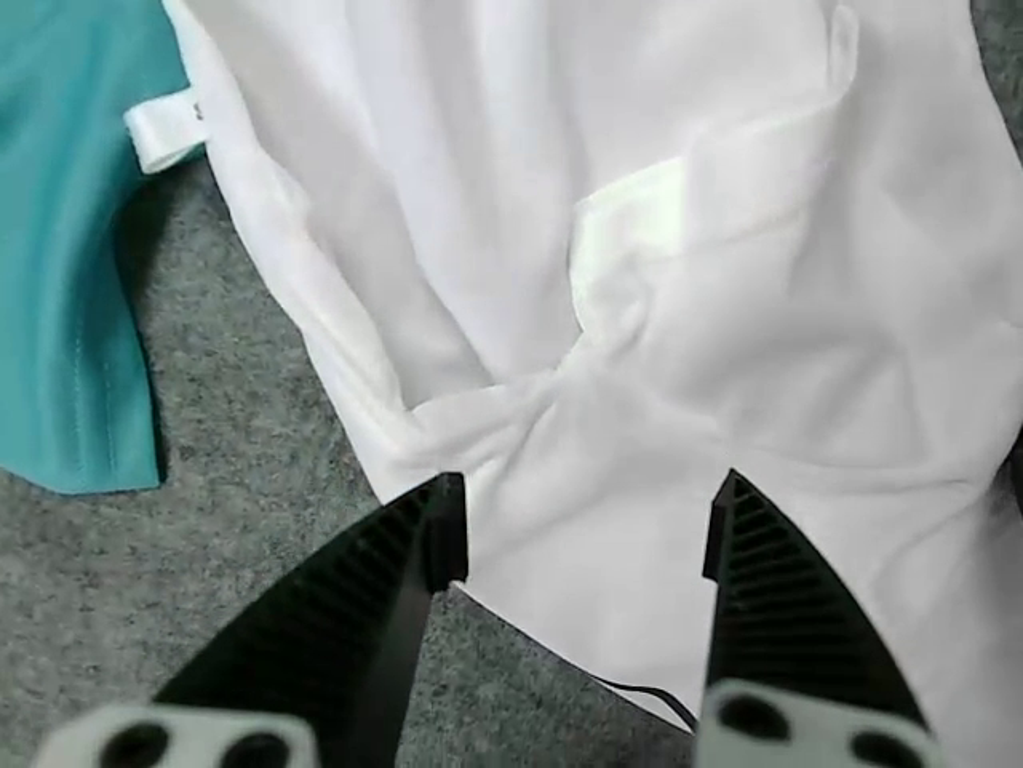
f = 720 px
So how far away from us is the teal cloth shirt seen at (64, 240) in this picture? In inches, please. 6.6 in
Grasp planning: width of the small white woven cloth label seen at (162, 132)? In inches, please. 0.6 in
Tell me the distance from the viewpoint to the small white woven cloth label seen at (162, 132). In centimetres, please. 16.6 cm
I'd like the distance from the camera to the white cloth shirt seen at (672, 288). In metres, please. 0.182 m
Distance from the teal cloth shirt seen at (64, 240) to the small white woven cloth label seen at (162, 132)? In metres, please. 0.034 m
